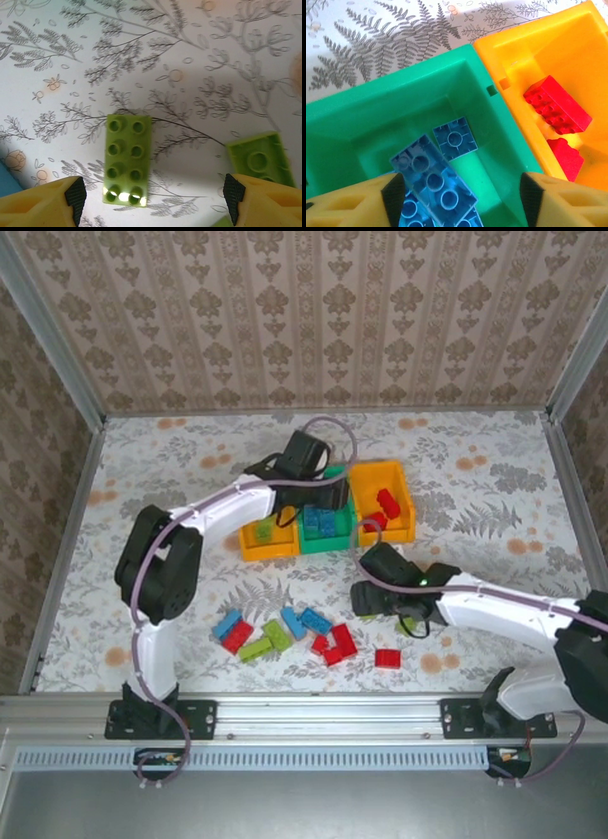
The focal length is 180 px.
Estimate how far from the lens the point at 146,131 is. (in cm) Number only.
Answer: 12.5
Along the viewing direction, how far away is the lime brick seen at 125,158? (in cm) Number only.
Answer: 12.5
Need depth of the point at 40,196 from the camera. (in cm) Number only.
Answer: 7.0
How much farther from the camera is the point at 33,9 than the point at 264,160? (in cm) Number only.
Answer: 3.1
Can you tell how far the point at 251,111 is from the camera? (in cm) Number only.
Answer: 12.7
what is distance of the point at 154,192 to the camera
(in cm) Number only.
Answer: 13.5
Estimate the camera's range to the point at 184,91. (in cm) Number only.
Answer: 13.3
